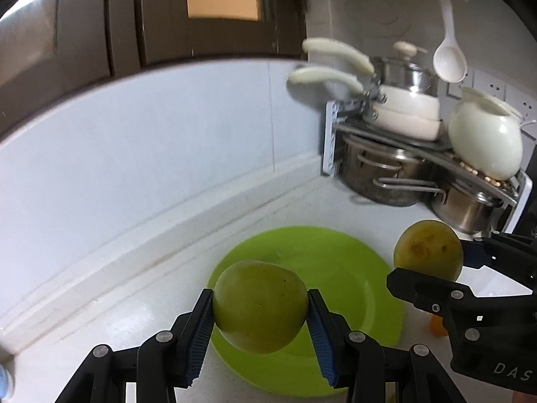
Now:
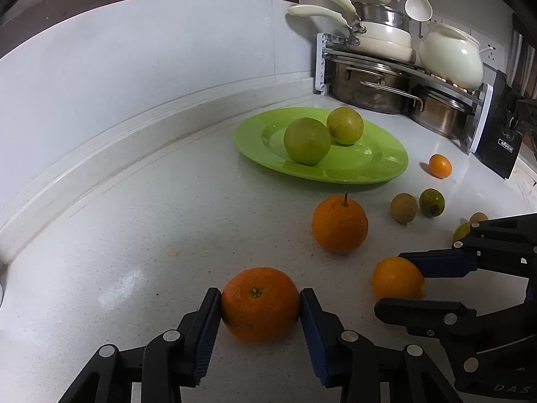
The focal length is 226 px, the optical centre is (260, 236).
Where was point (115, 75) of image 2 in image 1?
[78, 201]
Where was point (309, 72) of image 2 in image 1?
[315, 150]
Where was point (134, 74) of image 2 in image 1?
[99, 197]
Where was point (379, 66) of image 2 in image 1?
[399, 153]
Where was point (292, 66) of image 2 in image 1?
[297, 147]
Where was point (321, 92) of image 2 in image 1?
[330, 175]
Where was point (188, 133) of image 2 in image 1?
[169, 254]
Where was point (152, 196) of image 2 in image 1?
hidden
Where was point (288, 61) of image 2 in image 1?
[292, 142]
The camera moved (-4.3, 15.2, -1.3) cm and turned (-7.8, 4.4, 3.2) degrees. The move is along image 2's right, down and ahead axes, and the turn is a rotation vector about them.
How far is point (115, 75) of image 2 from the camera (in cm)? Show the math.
Match in image 1: (78, 201)
Lens distortion: too large to triangulate
Estimated depth ~ 18.8 cm
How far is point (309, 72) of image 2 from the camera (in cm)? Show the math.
Match in image 1: (315, 150)
Lens distortion: too large to triangulate
Estimated depth ~ 44.1 cm
